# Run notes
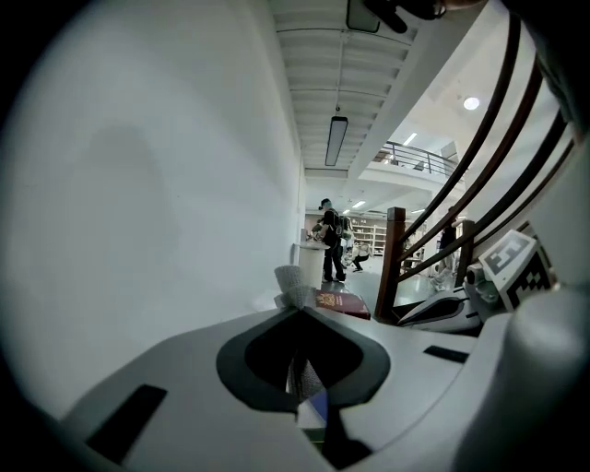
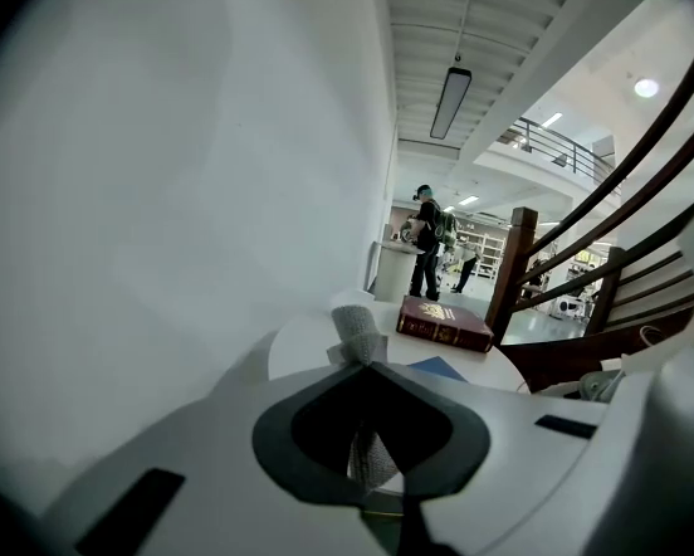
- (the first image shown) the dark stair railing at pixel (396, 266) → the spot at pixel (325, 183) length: 3.5 meters
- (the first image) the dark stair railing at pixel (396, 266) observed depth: 1.3 meters
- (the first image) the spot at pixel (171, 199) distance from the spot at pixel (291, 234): 1.8 meters
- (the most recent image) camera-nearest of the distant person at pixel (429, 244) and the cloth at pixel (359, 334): The cloth
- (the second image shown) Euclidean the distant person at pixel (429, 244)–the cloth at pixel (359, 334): 2.5 meters
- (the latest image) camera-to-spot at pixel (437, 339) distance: 0.4 meters
